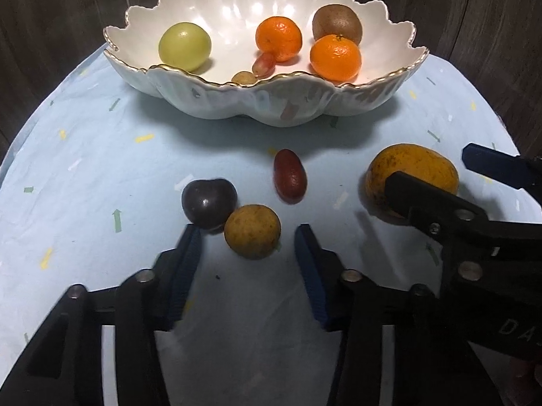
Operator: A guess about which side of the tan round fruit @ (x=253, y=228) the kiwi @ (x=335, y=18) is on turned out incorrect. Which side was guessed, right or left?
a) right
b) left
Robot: b)
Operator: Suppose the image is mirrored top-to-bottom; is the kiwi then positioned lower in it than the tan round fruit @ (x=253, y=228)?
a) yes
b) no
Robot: a)
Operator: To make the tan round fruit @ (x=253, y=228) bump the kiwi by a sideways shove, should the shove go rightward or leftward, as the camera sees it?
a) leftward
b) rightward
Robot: b)
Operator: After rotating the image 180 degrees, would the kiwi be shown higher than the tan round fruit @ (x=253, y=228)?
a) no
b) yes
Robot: a)
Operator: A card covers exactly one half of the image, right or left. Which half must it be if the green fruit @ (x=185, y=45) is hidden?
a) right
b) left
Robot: b)
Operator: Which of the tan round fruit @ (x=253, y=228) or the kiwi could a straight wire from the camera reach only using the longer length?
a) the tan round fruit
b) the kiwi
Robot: b)
